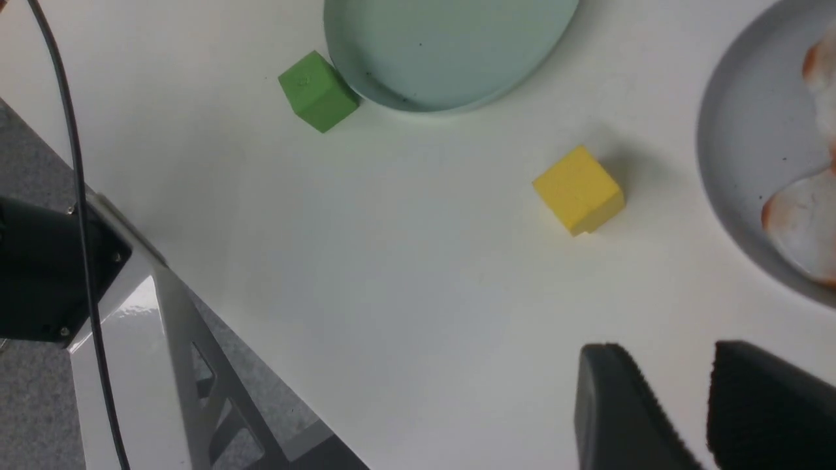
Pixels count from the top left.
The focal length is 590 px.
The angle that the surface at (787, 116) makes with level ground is 1 degree.
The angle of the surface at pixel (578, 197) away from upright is 89 degrees.
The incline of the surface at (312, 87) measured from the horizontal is 3 degrees.
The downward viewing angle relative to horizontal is 63 degrees.
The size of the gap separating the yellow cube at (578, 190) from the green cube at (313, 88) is 15.4 cm.
